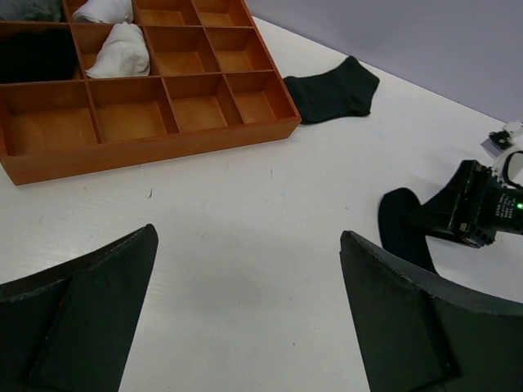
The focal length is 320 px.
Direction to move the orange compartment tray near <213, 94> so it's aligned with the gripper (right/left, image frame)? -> right
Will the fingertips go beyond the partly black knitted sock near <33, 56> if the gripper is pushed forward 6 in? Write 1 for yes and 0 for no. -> 0
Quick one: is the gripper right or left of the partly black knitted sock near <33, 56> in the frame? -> right
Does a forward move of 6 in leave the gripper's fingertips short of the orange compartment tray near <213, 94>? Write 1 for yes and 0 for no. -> 1
